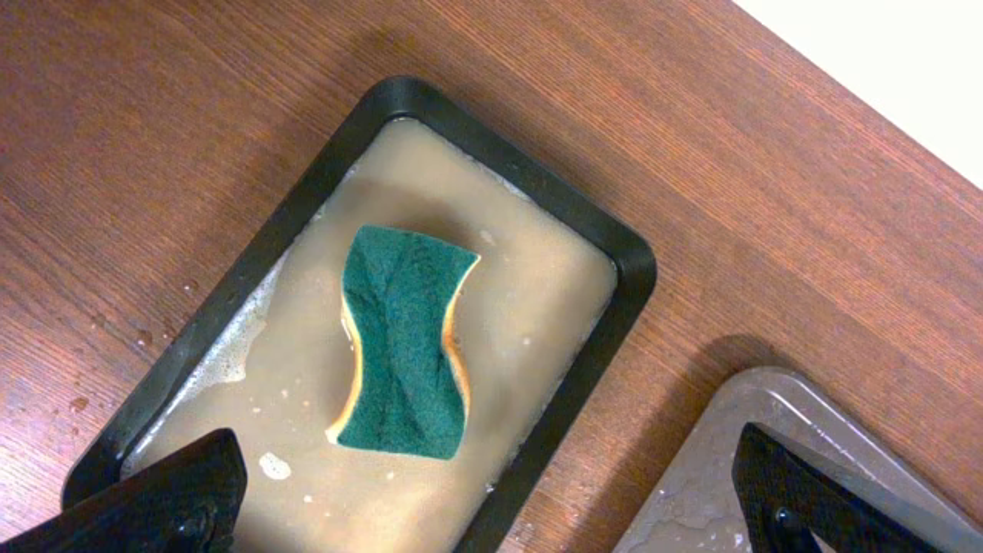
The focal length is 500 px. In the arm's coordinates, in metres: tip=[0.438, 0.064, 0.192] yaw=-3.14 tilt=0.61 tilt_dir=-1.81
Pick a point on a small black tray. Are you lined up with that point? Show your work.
Small black tray: pixel (401, 97)
Spot straight below the gripper: (437, 386)
Offset right in the picture ~ -0.024 m
Offset up in the picture ~ 0.158 m
Picture right, in the arm's axes = (cos(yaw), sin(yaw)) = (cos(-3.14), sin(-3.14)) = (-1.000, -0.002)
Picture up, in the arm's axes = (-sin(yaw), cos(yaw)) = (0.002, -1.000)
Move = offset right * picture right + offset up * picture up = -0.024 * (-1.000, -0.002) + 0.158 * (0.002, -1.000) = (0.024, -0.158) m
Goal = tip + move = (0.438, 0.064) + (0.024, -0.158) = (0.462, -0.094) m
Distance to move = sqrt(0.024**2 + (-0.158)**2) = 0.160 m
Lined up (within 0.02 m)? 0.160 >= 0.02, so no
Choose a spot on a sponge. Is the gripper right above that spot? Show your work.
Sponge: pixel (407, 269)
Spot straight below the gripper: (437, 386)
Offset right in the picture ~ -0.017 m
Offset up in the picture ~ 0.059 m
Picture right, in the arm's axes = (cos(yaw), sin(yaw)) = (cos(-3.14), sin(-3.14)) = (-1.000, -0.002)
Picture up, in the arm's axes = (-sin(yaw), cos(yaw)) = (0.002, -1.000)
Move = offset right * picture right + offset up * picture up = -0.017 * (-1.000, -0.002) + 0.059 * (0.002, -1.000) = (0.017, -0.059) m
Goal = tip + move = (0.438, 0.064) + (0.017, -0.059) = (0.455, 0.005) m
Distance to move = sqrt(0.017**2 + (-0.059)**2) = 0.061 m
Lined up (within 0.02 m)? 0.061 >= 0.02, so no
